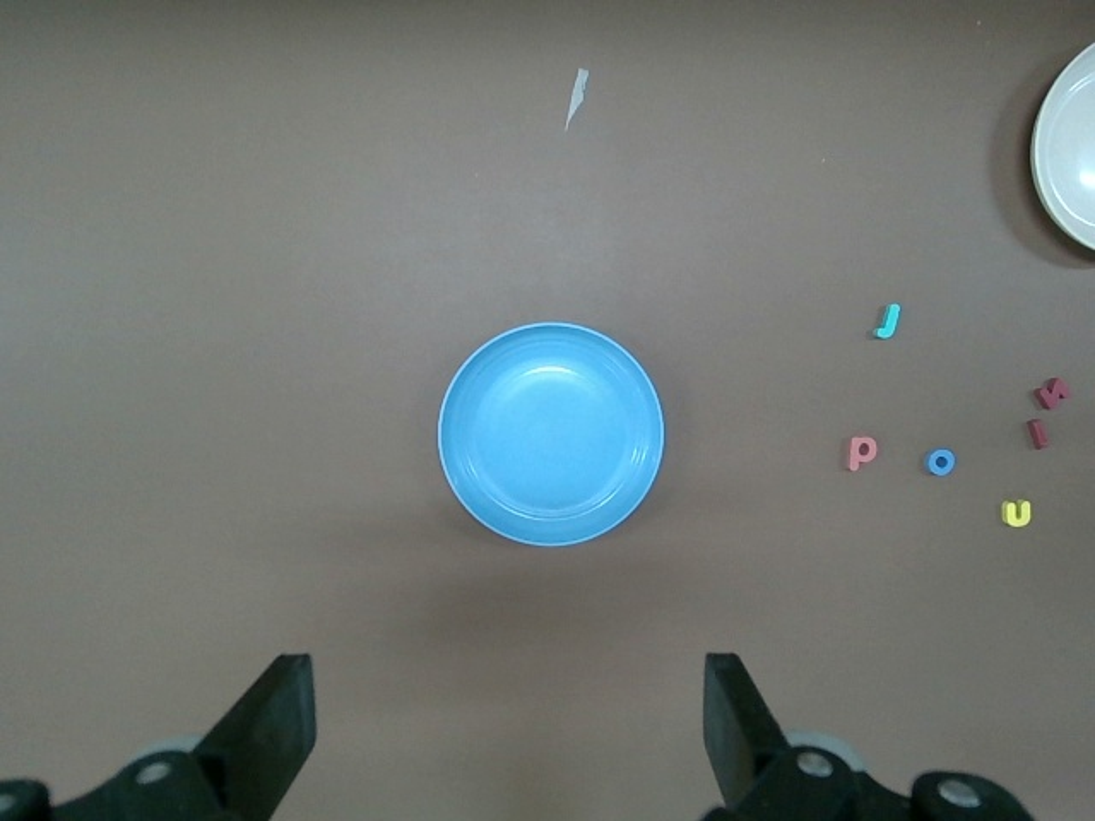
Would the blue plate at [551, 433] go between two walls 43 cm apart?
Yes

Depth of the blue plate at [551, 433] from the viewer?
59.9 cm

